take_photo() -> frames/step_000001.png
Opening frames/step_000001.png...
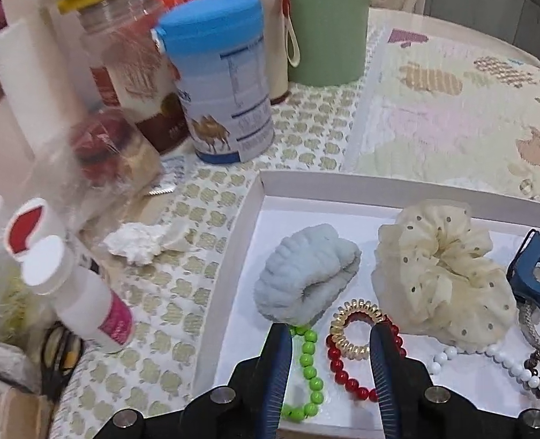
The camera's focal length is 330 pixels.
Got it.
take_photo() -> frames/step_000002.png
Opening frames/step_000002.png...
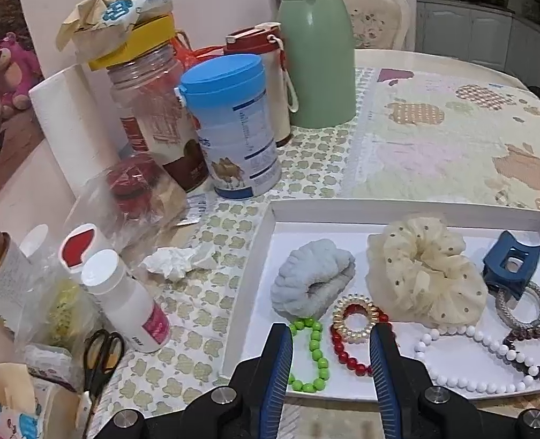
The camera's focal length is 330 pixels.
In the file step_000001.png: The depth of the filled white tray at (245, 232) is 289 mm.
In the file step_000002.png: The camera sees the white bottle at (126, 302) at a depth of 263 mm.
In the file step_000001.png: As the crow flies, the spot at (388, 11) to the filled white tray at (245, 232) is 803 mm.
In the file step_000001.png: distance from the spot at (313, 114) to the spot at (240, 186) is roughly 149 mm
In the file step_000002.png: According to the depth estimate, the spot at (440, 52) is 2647 mm from the camera.
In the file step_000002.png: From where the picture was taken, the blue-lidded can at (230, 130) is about 376 mm away.
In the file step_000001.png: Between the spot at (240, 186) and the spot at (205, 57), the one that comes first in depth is the spot at (205, 57).
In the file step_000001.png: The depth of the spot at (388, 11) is 732 mm.
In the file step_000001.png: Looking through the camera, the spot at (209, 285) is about 275 mm away.
